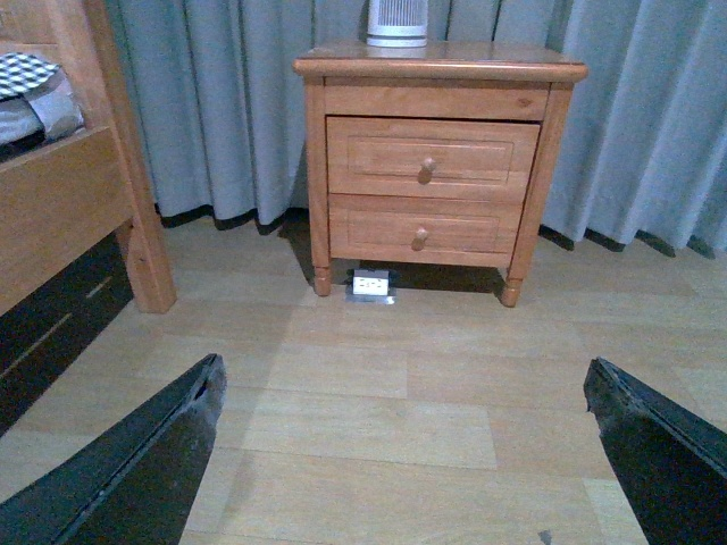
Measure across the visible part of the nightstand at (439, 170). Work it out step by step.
True span: about 43.4 cm
Edges: (308, 163), (550, 177)
Span in the image = sqrt((550 - 308)^2 + (177 - 163)^2) = 242 px
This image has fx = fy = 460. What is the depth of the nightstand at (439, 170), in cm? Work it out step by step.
Depth = focal length * true span / span in the image = 460 * 43.4 / 242 = 82.5 cm
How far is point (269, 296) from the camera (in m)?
1.032
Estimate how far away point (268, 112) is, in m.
1.078
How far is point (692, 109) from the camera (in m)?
1.030
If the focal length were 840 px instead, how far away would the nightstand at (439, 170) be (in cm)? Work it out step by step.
Depth = focal length * true span / span in the image = 840 * 43.4 / 242 = 150.6 cm
